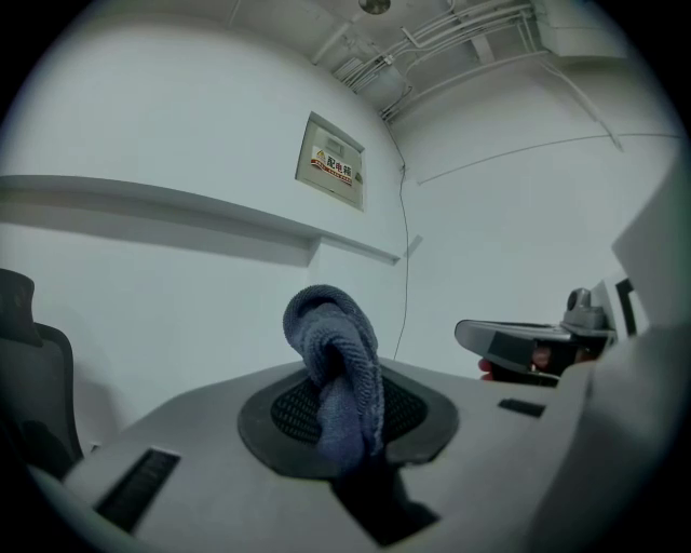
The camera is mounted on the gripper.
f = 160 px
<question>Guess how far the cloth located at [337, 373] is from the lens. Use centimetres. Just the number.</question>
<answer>8.1</answer>
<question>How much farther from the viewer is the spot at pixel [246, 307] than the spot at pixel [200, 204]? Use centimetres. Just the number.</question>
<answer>18.3</answer>
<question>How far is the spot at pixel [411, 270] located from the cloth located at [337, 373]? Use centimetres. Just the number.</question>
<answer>121.6</answer>
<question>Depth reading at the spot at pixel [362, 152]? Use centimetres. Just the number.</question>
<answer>102.2</answer>
